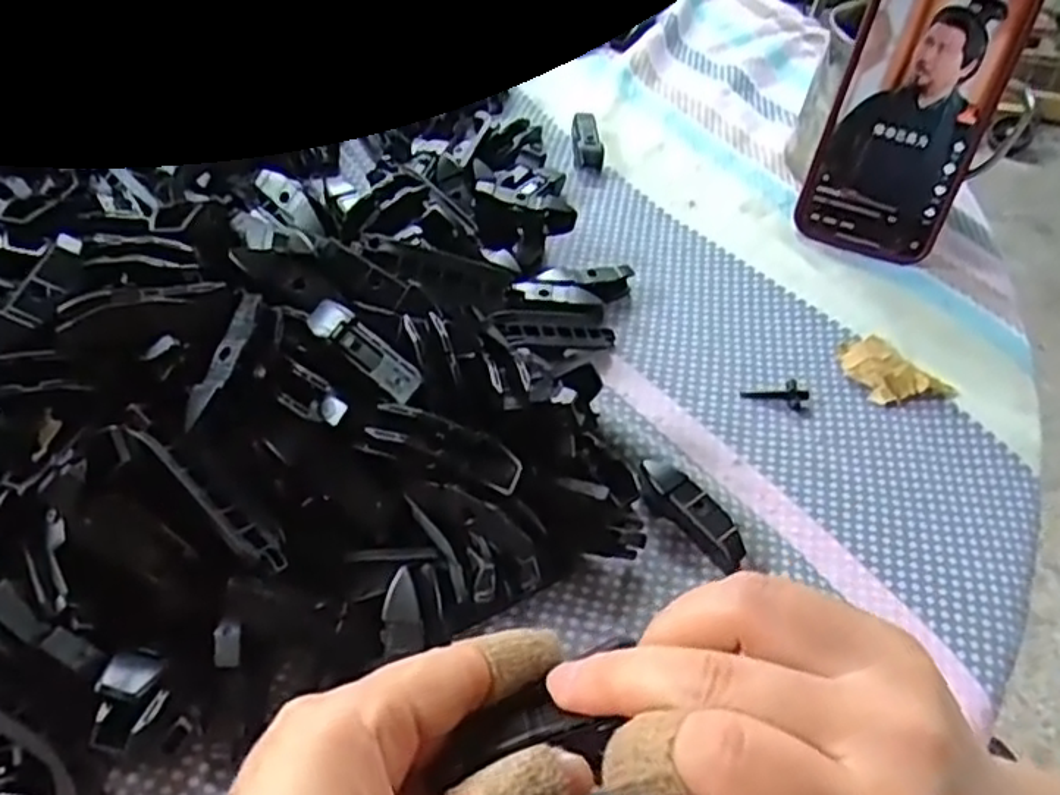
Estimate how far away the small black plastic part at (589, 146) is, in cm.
50.3
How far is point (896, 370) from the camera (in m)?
0.384
